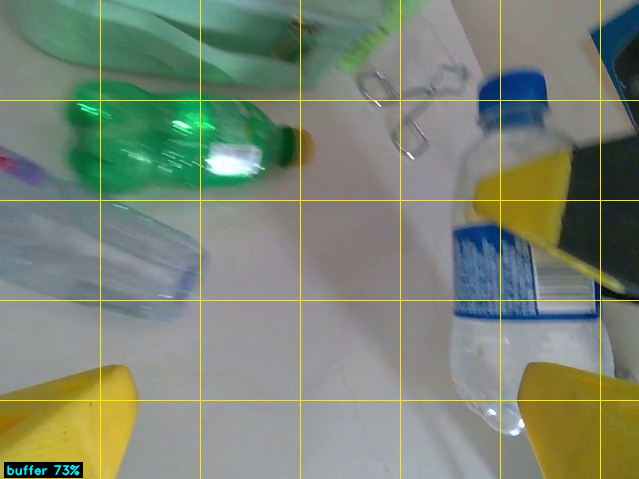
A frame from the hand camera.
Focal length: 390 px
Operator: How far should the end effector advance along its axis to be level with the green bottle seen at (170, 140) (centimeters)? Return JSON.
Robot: {"answer_cm": 14.5}
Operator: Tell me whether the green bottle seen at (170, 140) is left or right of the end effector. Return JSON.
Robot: {"answer": "left"}
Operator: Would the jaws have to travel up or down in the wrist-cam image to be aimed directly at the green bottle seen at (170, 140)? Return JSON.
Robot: {"answer": "up"}
